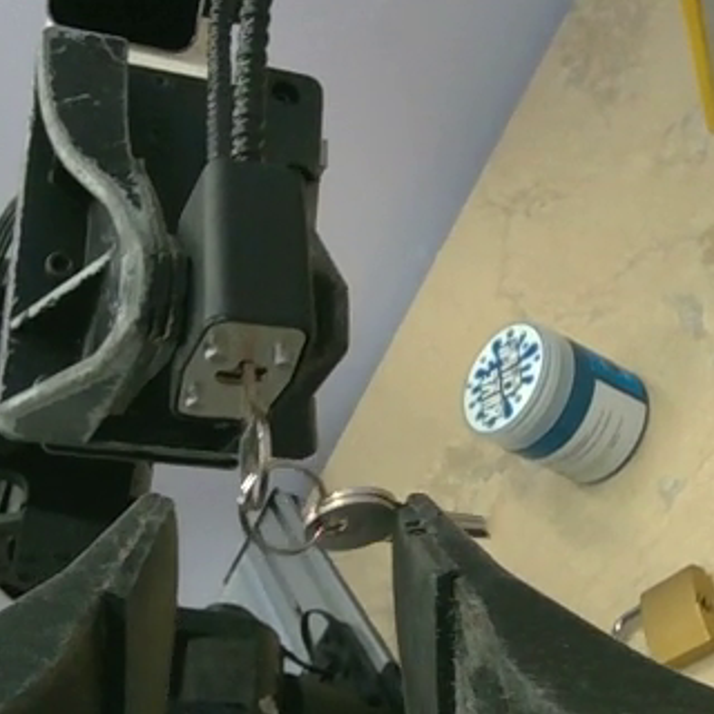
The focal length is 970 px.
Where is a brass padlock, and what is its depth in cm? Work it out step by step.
Pixel: (681, 614)
Edges: (652, 588), (693, 660)
Size in the image = √((693 − 652)² + (660 − 588)²) = 83 px
Physical size ≈ 3.5 cm
Depth = focal length × physical size / size in the image = 970 × 3.5 / 83 = 40.9 cm
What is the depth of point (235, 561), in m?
0.861
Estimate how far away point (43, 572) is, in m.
0.349
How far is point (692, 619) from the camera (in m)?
0.401
